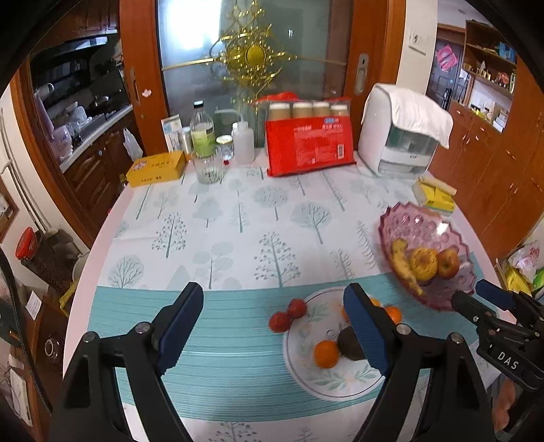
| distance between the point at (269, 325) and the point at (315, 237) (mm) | 212 |
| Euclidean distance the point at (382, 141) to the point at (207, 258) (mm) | 559 |
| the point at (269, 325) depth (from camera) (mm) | 300 |
